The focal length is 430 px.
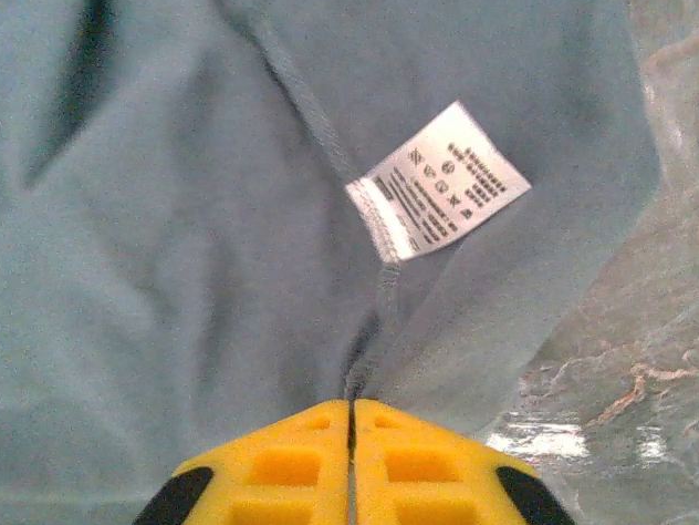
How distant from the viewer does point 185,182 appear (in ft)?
0.468

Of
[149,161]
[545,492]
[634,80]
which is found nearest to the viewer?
[545,492]

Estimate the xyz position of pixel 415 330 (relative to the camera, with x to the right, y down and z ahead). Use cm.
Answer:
(2.0, 2.1, 13.2)

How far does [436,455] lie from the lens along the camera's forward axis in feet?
0.232

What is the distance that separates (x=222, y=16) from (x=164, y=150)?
46mm

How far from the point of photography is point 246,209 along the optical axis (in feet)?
0.470

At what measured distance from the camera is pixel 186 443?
0.153 m

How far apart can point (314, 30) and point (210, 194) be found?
2.41 inches

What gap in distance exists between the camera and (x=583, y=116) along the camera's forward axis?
119 mm

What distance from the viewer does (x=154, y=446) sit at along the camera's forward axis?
0.156m

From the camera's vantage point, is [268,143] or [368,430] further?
[268,143]

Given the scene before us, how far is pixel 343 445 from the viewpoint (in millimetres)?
71

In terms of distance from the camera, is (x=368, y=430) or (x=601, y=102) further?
(x=601, y=102)

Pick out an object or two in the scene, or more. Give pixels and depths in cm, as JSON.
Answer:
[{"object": "grey fabric", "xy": [160, 273], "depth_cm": 14.9}, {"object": "white care label", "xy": [437, 178], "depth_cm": 12.8}]

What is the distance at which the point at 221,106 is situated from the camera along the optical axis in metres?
0.137

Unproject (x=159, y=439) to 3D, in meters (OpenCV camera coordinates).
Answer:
(-0.068, 0.063, 0.155)

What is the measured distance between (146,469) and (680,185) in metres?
0.197

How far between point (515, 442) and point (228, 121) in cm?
13.8
